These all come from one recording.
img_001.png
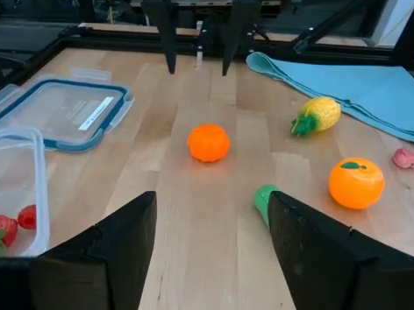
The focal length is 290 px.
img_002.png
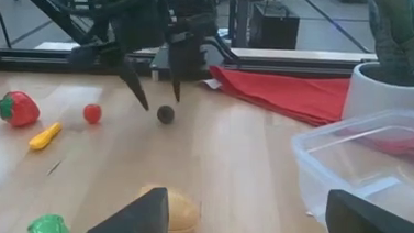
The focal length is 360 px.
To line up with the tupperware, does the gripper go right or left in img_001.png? Left.
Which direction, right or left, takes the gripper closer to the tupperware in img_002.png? Right.
